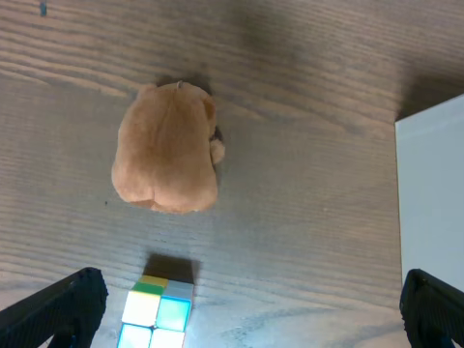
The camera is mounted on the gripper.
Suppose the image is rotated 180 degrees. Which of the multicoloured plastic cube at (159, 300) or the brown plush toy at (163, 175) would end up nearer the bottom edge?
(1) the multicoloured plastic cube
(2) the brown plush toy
2

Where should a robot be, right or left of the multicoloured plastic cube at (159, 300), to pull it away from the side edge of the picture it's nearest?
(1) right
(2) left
1

